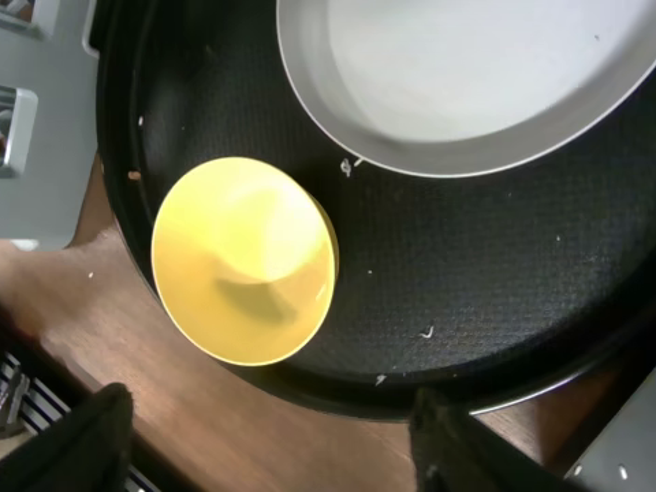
<question>In this wrist-cam shot, is the yellow bowl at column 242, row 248 right of the fingers? (Y/N)</question>
<answer>N</answer>
<question>how far till the fingertips are even with the black tray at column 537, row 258
A rough figure will do.</question>
<answer>14 cm</answer>
<question>Looking down the gripper's axis, how far ahead of the tips is the yellow bowl? A rough figure will do.</question>
<answer>20 cm</answer>
<question>what's the side-to-side gap from the fingers to the black tray
A rough figure will do.</question>
<answer>right by 14 cm</answer>
